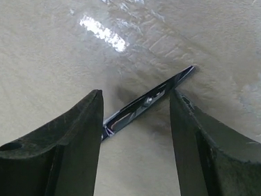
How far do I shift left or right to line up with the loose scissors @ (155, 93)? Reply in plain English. Centering the tool tip on the loose scissors @ (155, 93) calls for a sideways translation of 11 mm to the right.
